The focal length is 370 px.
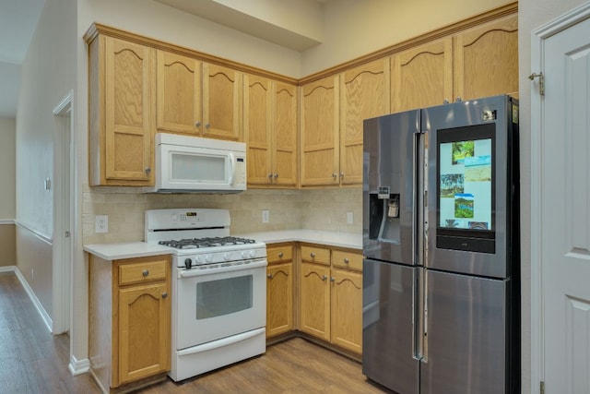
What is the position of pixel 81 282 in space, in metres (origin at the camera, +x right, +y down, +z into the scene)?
(-1.52, 0.61, 2.66)

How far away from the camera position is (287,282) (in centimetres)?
321

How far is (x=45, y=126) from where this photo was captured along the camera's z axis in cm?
375

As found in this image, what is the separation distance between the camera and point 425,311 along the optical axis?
215cm

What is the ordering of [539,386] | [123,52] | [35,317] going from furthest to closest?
[35,317], [123,52], [539,386]

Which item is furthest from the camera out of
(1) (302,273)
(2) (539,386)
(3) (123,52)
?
(1) (302,273)

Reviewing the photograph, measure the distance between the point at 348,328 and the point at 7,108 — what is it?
21.8 ft

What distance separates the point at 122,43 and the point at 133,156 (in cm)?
78

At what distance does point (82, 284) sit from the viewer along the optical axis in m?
2.67

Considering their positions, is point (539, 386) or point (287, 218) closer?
point (539, 386)

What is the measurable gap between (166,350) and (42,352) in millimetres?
1309

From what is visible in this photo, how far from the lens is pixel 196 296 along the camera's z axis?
254 cm

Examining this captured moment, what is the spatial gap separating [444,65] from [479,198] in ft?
3.61

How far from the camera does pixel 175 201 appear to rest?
3117 millimetres

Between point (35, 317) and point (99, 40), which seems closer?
point (99, 40)

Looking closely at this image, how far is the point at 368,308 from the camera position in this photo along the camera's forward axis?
8.12ft

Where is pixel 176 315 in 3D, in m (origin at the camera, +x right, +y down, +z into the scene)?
(-0.78, 0.78, 2.47)

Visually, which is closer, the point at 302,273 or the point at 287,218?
the point at 302,273

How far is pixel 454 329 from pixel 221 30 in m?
3.00

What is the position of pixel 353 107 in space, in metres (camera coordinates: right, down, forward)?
(0.49, -0.75, 3.14)

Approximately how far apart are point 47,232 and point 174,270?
2108mm

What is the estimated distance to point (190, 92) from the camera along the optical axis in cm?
291

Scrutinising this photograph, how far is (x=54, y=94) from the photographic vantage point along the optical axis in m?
3.32
